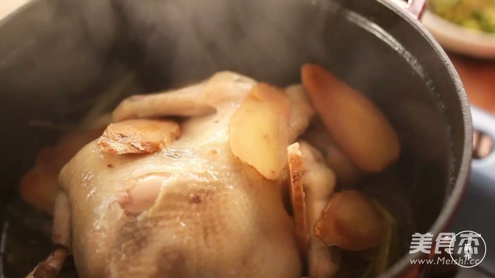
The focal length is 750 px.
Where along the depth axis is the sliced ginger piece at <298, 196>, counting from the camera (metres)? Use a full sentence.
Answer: Along the camera's viewing axis, the sliced ginger piece at <298, 196> is 0.379 m out.
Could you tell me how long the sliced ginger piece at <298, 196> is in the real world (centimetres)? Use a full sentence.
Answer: Based on the photo, the length of the sliced ginger piece at <298, 196> is estimated at 5.6 cm.
